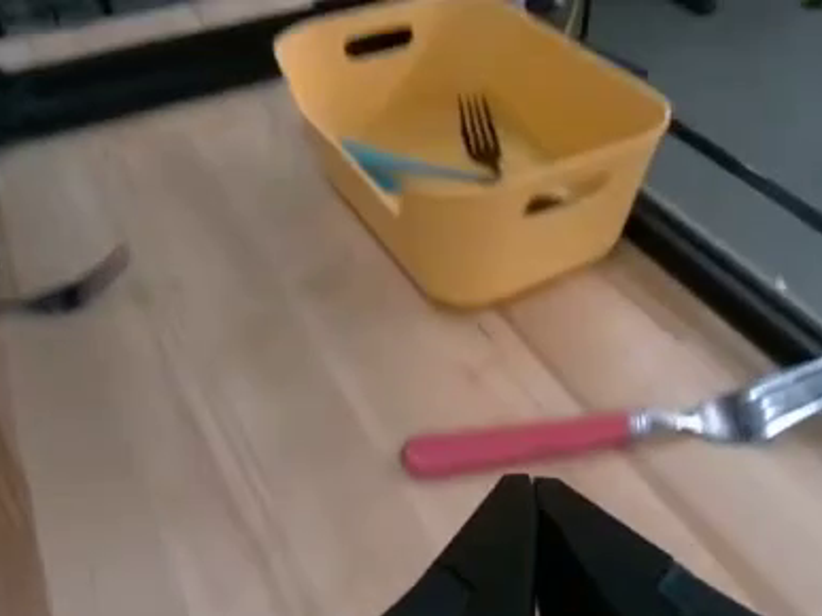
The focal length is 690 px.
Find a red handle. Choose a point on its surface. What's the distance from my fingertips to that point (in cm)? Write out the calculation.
Where the fingertips would meet: pixel (540, 500), depth ≈ 10.9 cm
Red handle: pixel (440, 455), depth ≈ 28.7 cm
Forward = object depth - fingertip depth = 28.7 - 10.9 = 17.8 cm
Right of the fingertips ≈ -2.4 cm
Down from the fingertips ≈ 1.2 cm
Total distance = √(forward² + right² + down²) = √(17.8² + (-2.4)² + 1.2²) = 18.0 cm
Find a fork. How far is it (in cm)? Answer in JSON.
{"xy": [755, 413], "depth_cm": 29.9}
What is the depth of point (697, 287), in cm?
35.7
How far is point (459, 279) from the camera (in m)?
0.332
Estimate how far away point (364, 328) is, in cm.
34.5
